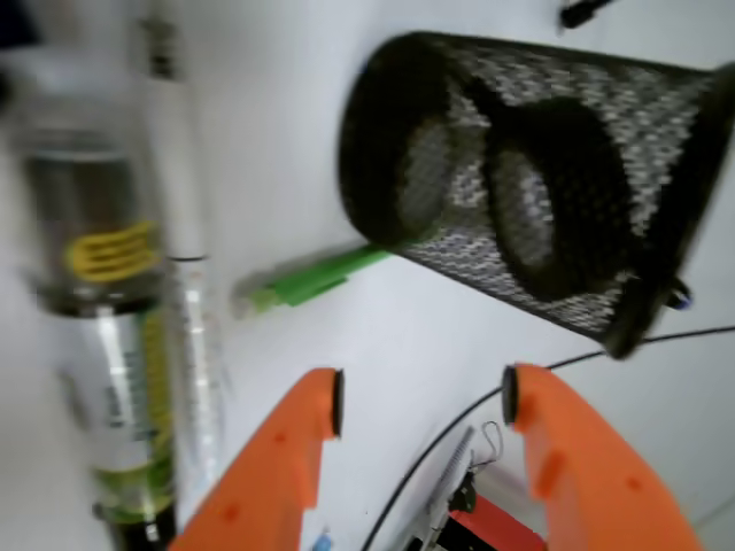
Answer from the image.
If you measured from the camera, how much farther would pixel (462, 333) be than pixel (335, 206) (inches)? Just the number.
9.7
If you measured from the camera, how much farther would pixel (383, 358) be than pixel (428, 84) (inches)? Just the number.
4.6
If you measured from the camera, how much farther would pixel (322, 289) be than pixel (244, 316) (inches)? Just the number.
1.1
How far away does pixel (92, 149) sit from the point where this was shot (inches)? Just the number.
2.4
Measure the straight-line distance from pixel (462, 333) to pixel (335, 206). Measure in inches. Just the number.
10.9
